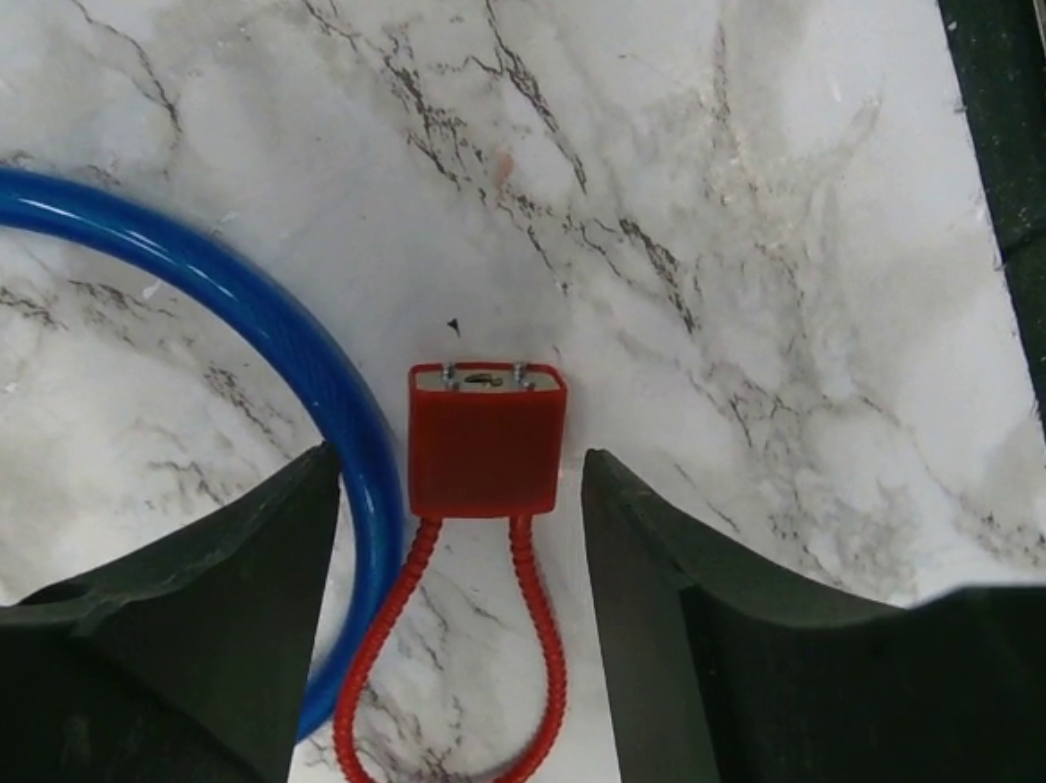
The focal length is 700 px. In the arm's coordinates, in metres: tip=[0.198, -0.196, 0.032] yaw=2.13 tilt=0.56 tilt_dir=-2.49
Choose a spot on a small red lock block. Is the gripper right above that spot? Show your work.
Small red lock block: pixel (489, 420)
Going straight down, the gripper lands at: (461, 468)
Error right in the image ≈ 0.006 m
Error up in the image ≈ 0.010 m
Image right, in the arm's axes = (cos(yaw), sin(yaw)) = (cos(2.13), sin(2.13)) = (-0.531, 0.848)
Image up, in the arm's axes = (-sin(yaw), cos(yaw)) = (-0.848, -0.531)
Move = error right × image right + error up × image up = 0.006 × (-0.531, 0.848) + 0.010 × (-0.848, -0.531) = (-0.012, 0.000) m
Target = tip + move = (0.198, -0.196) + (-0.012, 0.000) = (0.186, -0.196) m
Length of the move = √((-0.012)² + 0.000²) = 0.012 m
Lined up (within 0.02 m)? 0.012 < 0.02, so yes
